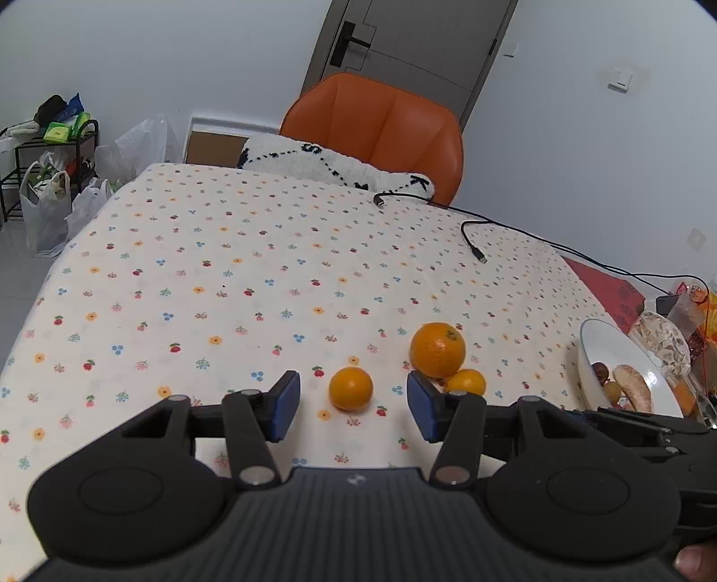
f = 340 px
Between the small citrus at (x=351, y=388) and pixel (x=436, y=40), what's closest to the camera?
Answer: the small citrus at (x=351, y=388)
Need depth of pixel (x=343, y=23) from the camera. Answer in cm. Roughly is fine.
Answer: approx. 113 centimeters
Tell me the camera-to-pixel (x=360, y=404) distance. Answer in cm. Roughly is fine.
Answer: approx. 18 centimeters
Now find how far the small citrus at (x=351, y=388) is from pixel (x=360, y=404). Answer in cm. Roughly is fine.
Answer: approx. 1 centimeter
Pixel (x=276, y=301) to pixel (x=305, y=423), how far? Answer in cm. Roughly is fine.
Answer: approx. 10 centimeters
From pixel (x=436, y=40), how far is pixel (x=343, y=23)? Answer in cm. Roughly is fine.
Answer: approx. 47 centimeters
